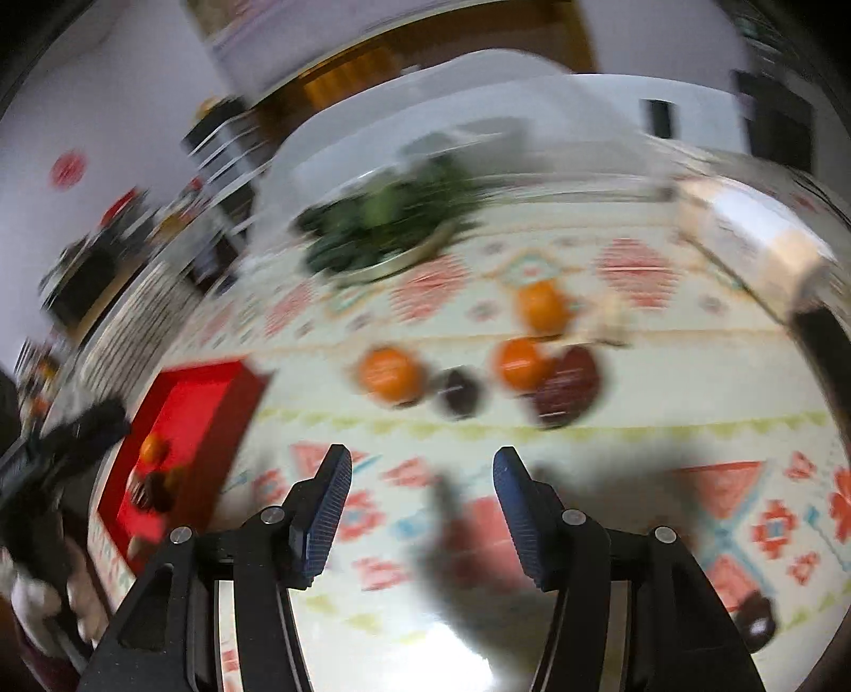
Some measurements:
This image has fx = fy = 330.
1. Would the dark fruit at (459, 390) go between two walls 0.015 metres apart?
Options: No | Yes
No
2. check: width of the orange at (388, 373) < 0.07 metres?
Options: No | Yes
Yes
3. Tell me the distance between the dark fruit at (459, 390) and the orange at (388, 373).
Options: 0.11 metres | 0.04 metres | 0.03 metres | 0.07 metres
0.04 metres
